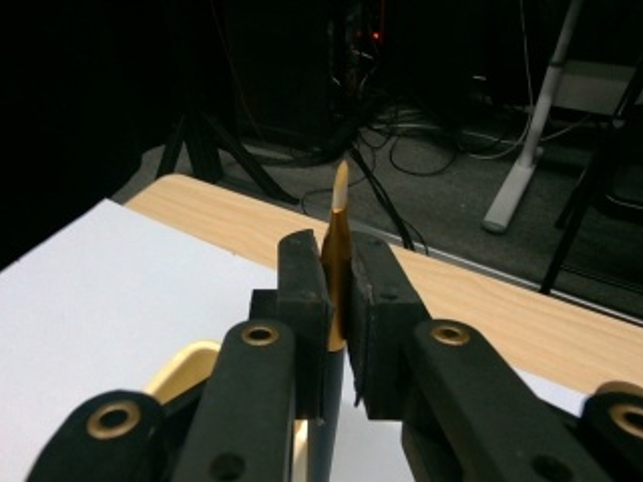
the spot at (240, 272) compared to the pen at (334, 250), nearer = The pen at (334, 250)
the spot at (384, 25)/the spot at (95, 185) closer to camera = The spot at (95, 185)
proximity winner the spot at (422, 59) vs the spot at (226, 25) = The spot at (226, 25)
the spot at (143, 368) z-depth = 1.1 feet
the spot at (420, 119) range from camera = 6.2 feet
